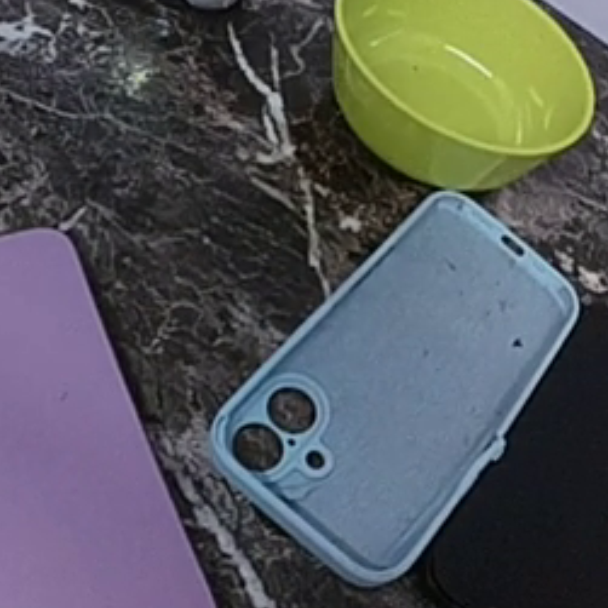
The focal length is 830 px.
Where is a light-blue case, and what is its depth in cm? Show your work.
Pixel: (417, 364)
Edge pixels: (318, 311), (490, 461)
Span in the image = √((490 - 318)² + (461 - 311)²) = 228 px
Physical span ≈ 7.7 cm
Depth = focal length × physical span / span in the image = 830 × 7.7 / 228 = 28.0 cm
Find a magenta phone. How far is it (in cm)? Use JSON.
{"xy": [78, 589], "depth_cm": 21.1}
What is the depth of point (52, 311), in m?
0.256
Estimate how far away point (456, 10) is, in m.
0.353
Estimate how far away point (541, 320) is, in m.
0.308
